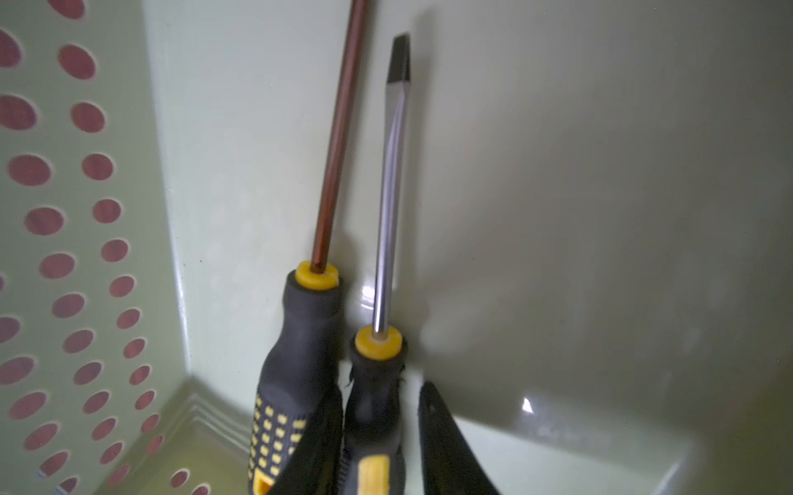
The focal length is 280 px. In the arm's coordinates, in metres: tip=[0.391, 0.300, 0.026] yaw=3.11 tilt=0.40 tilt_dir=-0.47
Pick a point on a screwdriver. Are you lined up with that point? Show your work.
Screwdriver: pixel (373, 461)
Spot straight below the gripper: (378, 400)
Gap right in the picture ≈ 0.003 m
Gap up in the picture ≈ -0.008 m
Picture right, in the arm's axes = (cos(yaw), sin(yaw)) = (cos(3.11), sin(3.11)) = (-1.000, 0.032)
Picture up, in the arm's axes = (-sin(yaw), cos(yaw)) = (-0.032, -1.000)
Move = gap right × picture right + gap up × picture up = 0.003 × (-1.000, 0.032) + (-0.008) × (-0.032, -1.000) = (-0.003, 0.008) m
New position = tip + move = (0.391, 0.300) + (-0.003, 0.008) = (0.388, 0.308) m
Distance to move = √((-0.003)² + 0.008²) = 0.009 m
Lined up (within 0.02 m)? 0.009 < 0.02, so yes
